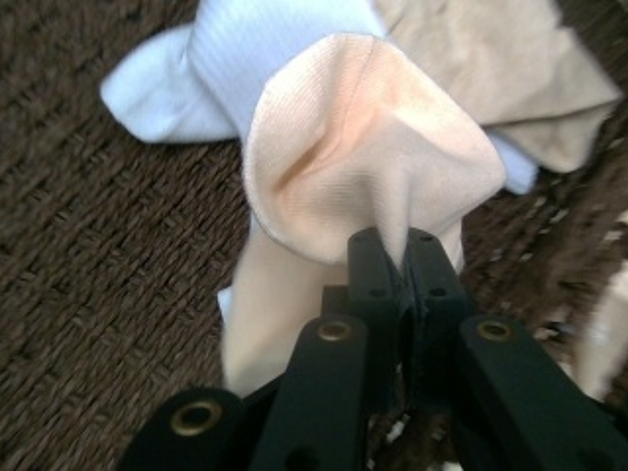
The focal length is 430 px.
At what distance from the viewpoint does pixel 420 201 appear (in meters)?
0.123

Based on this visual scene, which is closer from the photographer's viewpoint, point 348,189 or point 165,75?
point 348,189

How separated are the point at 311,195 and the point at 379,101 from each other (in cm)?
3.4

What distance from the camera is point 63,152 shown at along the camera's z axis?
16.9 centimetres

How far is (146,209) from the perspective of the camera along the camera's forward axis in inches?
6.83

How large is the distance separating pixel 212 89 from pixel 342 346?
0.122m

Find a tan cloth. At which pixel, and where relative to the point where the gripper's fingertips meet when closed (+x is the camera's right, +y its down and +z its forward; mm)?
(493, 59), offset (60, -85, 68)

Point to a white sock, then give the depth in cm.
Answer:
(199,67), 15.6 cm

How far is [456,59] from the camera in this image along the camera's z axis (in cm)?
18.2

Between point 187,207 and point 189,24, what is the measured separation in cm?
7.6

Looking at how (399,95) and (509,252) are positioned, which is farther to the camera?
(509,252)

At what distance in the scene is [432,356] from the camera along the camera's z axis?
0.079 meters

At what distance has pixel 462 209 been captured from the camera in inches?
5.11

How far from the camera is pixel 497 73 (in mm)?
180

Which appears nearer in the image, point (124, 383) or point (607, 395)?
point (607, 395)

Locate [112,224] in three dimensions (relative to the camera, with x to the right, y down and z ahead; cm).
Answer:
(-7.7, -0.4, 17.0)

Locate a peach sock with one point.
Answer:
(366, 148)

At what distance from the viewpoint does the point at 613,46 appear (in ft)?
0.707

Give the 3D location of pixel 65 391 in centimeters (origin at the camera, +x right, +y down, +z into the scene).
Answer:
(-9.1, 5.7, 16.3)

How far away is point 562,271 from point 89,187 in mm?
182
